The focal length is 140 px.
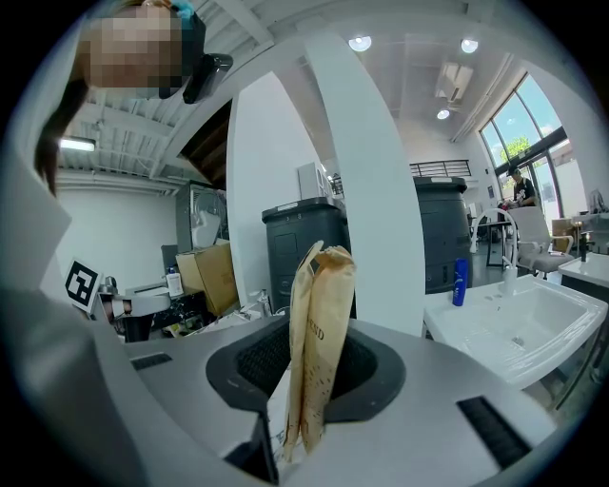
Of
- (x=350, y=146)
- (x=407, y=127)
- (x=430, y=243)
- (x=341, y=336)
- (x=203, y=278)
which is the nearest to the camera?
(x=341, y=336)

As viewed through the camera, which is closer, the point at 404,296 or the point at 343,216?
the point at 404,296

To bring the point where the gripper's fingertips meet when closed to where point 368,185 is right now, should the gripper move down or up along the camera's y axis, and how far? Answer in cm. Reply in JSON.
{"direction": "up", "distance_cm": 22.8}

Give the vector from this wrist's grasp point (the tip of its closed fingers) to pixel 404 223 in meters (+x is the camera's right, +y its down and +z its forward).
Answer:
(0.275, -0.113, 0.241)

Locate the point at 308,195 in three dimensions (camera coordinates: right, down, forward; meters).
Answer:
(0.026, -0.681, 1.908)

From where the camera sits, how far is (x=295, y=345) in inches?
3.13

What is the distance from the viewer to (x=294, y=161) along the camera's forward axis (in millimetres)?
1914

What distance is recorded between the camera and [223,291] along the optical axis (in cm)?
92.3

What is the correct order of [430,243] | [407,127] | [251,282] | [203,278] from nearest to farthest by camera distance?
[430,243] → [203,278] → [251,282] → [407,127]

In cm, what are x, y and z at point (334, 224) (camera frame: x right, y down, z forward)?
(15.6, -11.9, 80.1)

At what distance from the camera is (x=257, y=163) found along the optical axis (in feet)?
3.87

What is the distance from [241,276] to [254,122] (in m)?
1.48

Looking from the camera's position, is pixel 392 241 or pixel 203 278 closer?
pixel 392 241

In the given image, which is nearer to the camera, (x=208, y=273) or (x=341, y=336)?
(x=341, y=336)

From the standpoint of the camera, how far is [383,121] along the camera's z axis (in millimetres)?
337

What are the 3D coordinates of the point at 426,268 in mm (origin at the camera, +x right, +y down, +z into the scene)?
(576, 114, 569)

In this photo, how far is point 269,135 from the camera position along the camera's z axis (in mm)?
1381

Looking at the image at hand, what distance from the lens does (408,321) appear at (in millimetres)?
348

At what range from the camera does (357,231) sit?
40.5 cm

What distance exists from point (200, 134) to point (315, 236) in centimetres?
222.5

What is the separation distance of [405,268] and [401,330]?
7.82 inches

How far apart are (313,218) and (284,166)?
1191 millimetres

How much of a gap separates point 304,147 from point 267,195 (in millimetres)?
1741

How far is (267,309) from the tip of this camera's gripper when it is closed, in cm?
44.5

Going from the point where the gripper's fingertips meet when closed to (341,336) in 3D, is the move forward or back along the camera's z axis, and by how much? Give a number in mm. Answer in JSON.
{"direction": "back", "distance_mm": 36}

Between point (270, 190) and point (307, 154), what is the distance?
5.666ft

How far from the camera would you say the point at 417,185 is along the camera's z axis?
0.53 m
